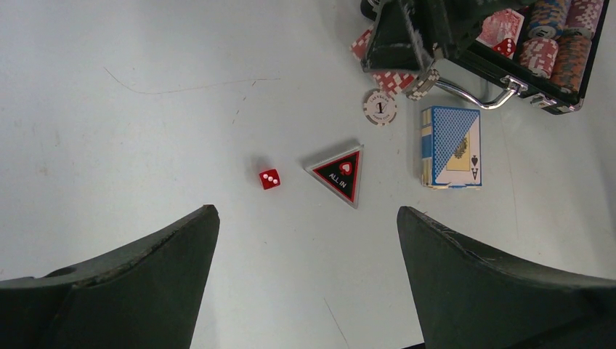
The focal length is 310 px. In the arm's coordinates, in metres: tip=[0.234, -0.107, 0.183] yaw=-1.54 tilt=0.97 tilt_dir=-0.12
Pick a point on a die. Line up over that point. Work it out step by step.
Die: at (270, 178)
Where the gripper would land: (270, 204)
Error right in the image: about -0.001 m
Error up in the image: about 0.026 m
Image right, in the arm's axes = (cos(yaw), sin(yaw)) = (cos(-1.54), sin(-1.54)) = (0.031, -1.000)
Image up, in the arm's axes = (-sin(yaw), cos(yaw)) = (1.000, 0.031)
Move = error right * image right + error up * image up = -0.001 * (0.031, -1.000) + 0.026 * (1.000, 0.031) = (0.026, 0.002) m
Target = tip + move = (0.234, -0.107) + (0.026, 0.002) = (0.260, -0.105) m
Distance to move = sqrt(0.026^2 + 0.002^2) = 0.026 m
Lined up before the move (within 0.02 m)? 0.026 >= 0.02, so no
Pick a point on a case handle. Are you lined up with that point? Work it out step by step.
Case handle: at (516, 87)
Where the gripper would land: (270, 204)
Error right in the image: about 0.283 m
Error up in the image: about 0.134 m
Image right, in the arm's axes = (cos(yaw), sin(yaw)) = (cos(-1.54), sin(-1.54)) = (0.031, -1.000)
Image up, in the arm's axes = (-sin(yaw), cos(yaw)) = (1.000, 0.031)
Move = error right * image right + error up * image up = 0.283 * (0.031, -1.000) + 0.134 * (1.000, 0.031) = (0.143, -0.279) m
Target = tip + move = (0.234, -0.107) + (0.143, -0.279) = (0.377, -0.386) m
Distance to move = sqrt(0.143^2 + (-0.279)^2) = 0.314 m
Lined up (within 0.02 m)? 0.314 >= 0.02, so no
